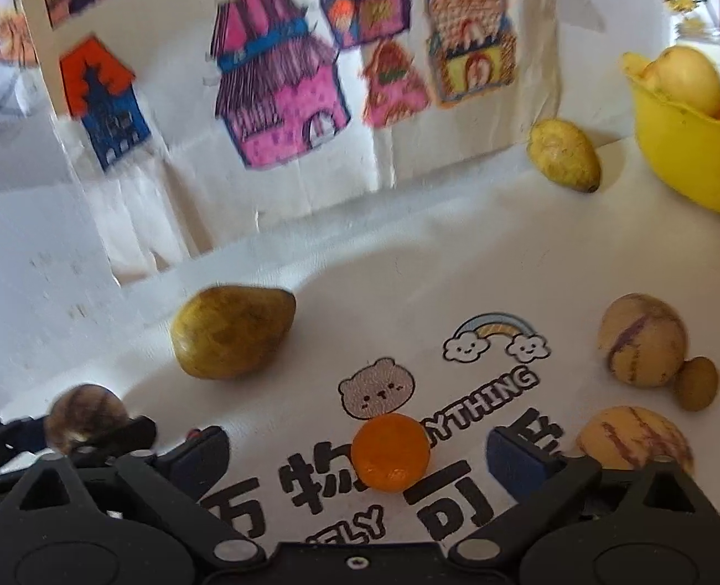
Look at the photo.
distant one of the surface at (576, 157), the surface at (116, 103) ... The surface at (576, 157)
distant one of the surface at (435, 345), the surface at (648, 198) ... The surface at (648, 198)
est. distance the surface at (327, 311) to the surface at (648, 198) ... 28.9 cm
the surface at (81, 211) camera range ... 21.8 cm
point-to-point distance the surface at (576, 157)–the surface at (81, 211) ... 36.2 cm
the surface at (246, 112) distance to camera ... 22.7 cm
